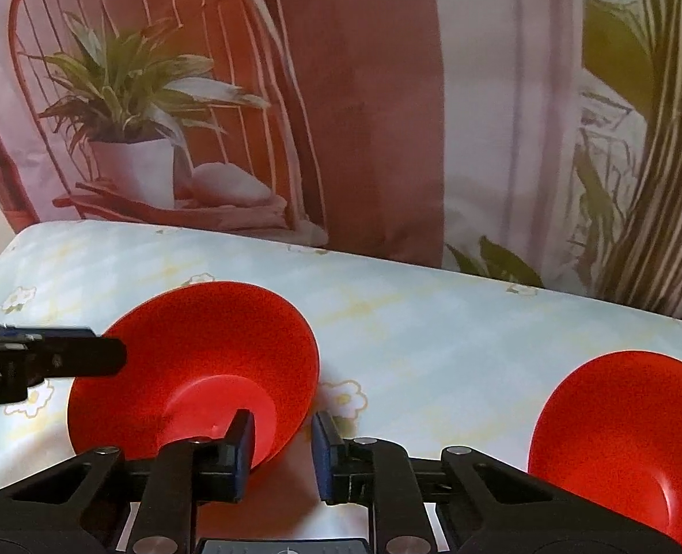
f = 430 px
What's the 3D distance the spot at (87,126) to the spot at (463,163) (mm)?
420 millimeters

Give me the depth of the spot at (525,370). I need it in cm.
22 centimeters

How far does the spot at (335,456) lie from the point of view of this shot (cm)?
10 centimeters

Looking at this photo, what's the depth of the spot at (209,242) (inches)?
14 inches

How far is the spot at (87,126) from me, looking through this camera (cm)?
43 centimeters

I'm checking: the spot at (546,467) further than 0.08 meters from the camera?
yes

